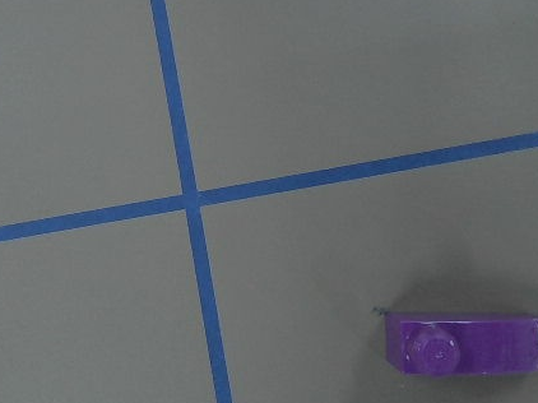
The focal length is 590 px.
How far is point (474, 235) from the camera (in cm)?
38.7
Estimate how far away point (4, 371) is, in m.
0.387
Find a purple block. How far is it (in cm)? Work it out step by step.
Pixel: (426, 344)
Opposite edges: (466, 314), (466, 374)
Size in the image = 374 - 314 = 60 px
Real size: about 3.4 cm
Depth = focal length * real size / size in the image = 590 * 3.4 / 60 = 33.4 cm
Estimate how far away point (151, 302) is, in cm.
38.8
